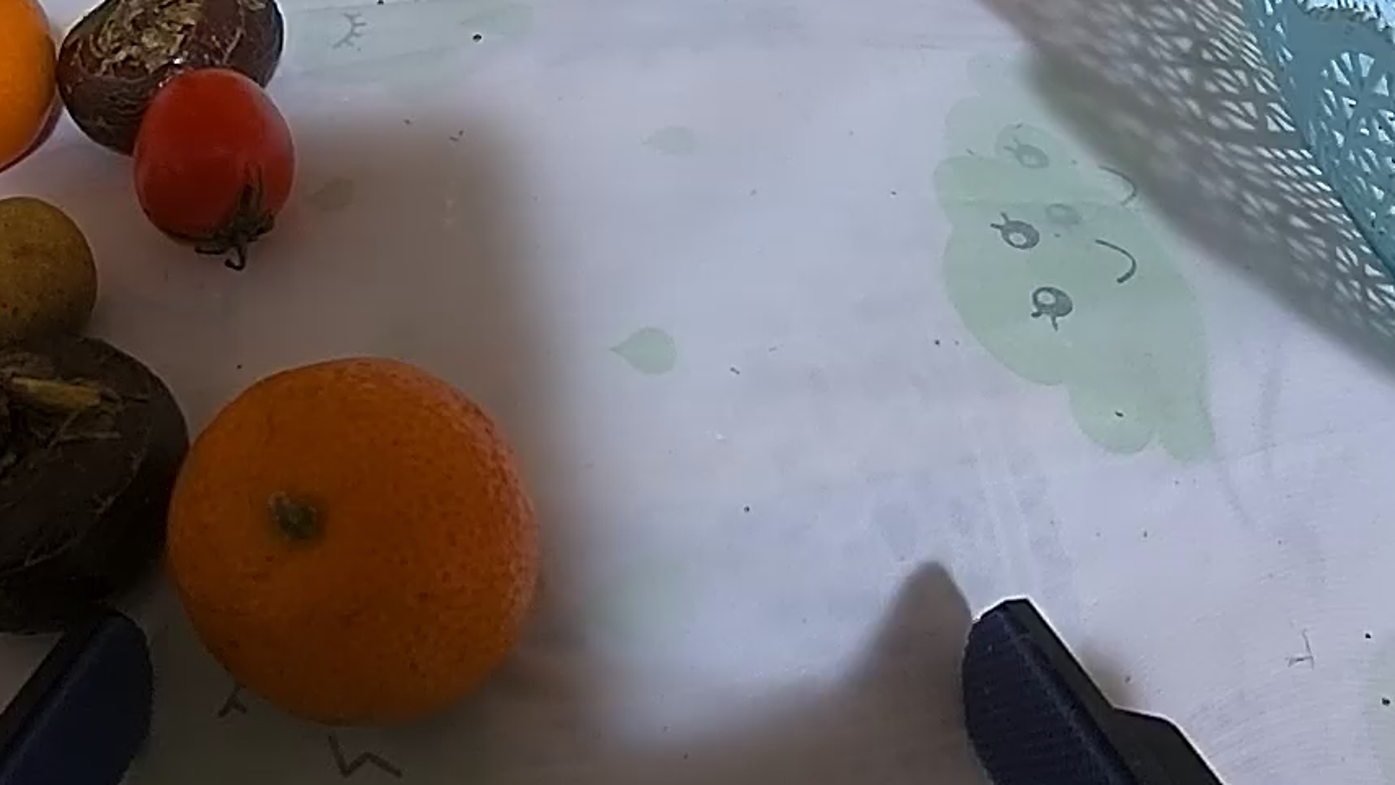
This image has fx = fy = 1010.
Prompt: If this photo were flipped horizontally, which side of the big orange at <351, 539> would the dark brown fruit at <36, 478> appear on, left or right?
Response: right

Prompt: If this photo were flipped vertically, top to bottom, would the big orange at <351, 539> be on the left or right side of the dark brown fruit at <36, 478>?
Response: right

